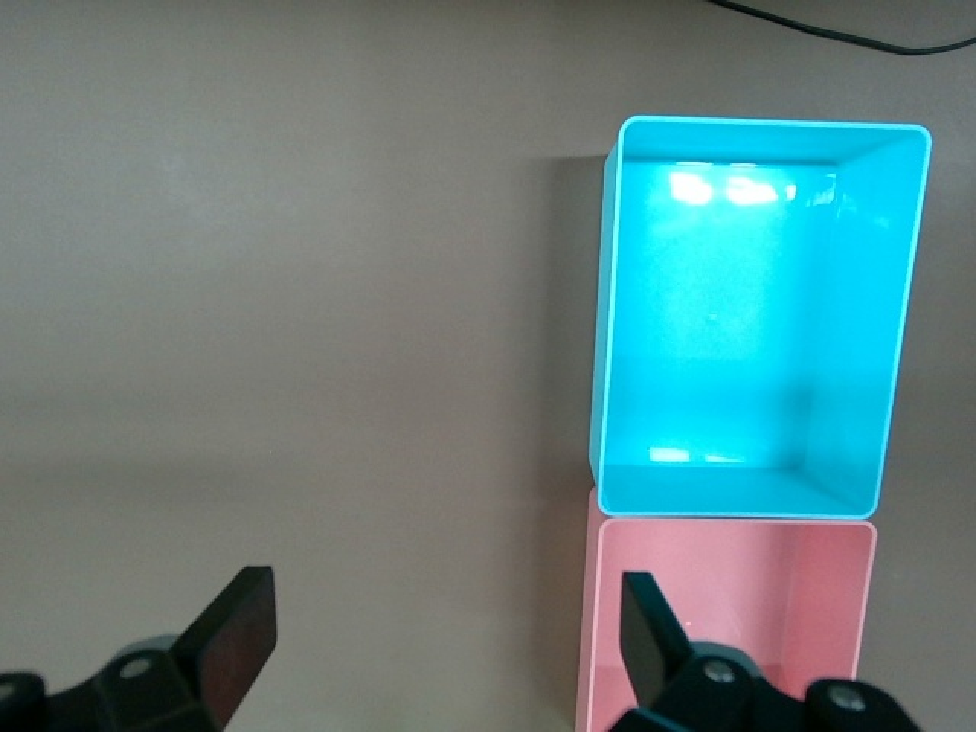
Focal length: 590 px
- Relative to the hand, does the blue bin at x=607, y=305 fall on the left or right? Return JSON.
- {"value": "right"}
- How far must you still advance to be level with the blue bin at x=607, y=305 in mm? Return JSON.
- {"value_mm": 335}
